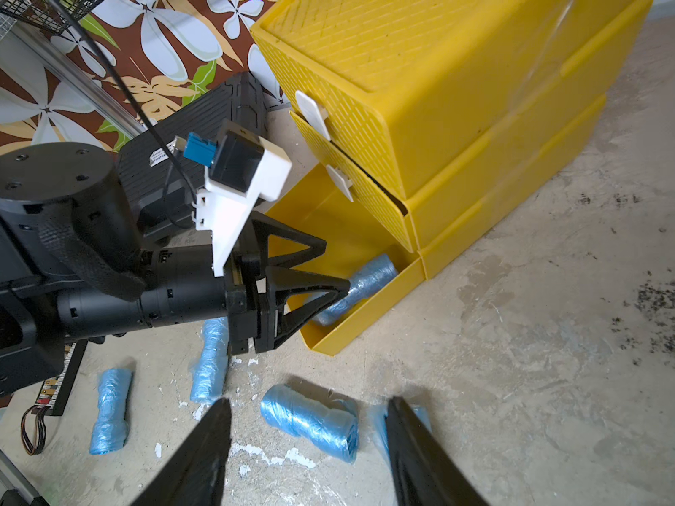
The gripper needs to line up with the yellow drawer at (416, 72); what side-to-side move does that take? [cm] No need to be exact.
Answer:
Right by 5 centimeters.
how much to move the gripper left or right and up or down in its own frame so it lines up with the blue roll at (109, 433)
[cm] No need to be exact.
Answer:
Left by 28 centimeters, down by 30 centimeters.
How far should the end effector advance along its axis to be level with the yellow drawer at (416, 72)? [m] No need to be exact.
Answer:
0.10 meters.
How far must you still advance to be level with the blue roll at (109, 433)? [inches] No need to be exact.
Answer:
7 inches.
